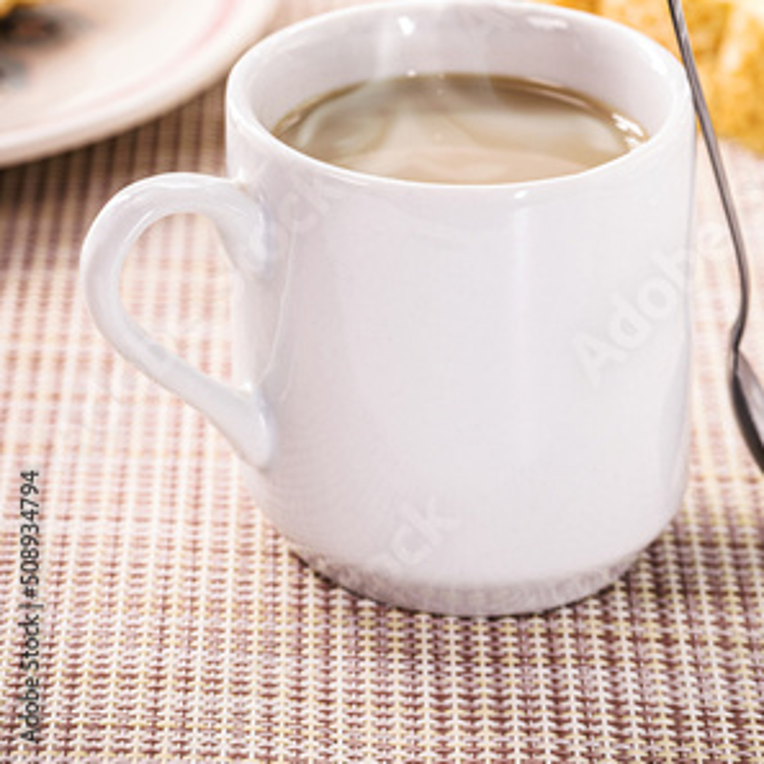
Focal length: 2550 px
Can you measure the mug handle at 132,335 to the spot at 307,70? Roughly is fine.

~2in

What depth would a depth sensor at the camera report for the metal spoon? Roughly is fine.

~18in

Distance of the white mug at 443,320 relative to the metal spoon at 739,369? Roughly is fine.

~3in

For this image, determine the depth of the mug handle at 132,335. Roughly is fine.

~16in

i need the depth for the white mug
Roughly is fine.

~16in

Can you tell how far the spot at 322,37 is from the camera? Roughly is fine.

~18in

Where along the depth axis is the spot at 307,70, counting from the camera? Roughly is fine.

~18in

